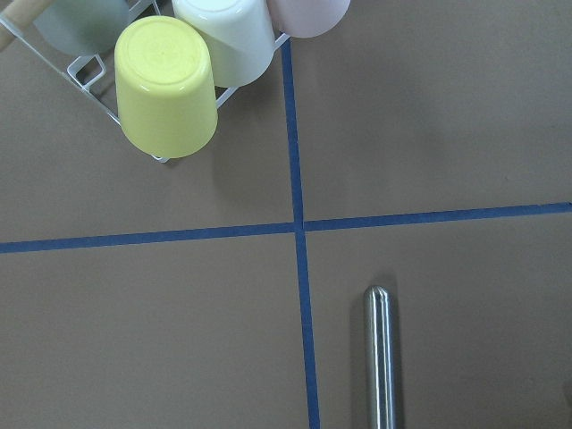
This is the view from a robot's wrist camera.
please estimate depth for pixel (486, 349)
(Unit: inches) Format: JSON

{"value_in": 15.3}

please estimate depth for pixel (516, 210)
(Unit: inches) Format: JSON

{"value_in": 15.8}

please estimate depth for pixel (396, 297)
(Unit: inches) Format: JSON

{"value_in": 15.5}

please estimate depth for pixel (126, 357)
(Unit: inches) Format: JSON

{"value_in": 15.3}

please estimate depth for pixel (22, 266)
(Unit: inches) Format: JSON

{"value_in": 15.6}

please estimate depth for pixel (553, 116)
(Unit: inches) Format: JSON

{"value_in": 16.1}

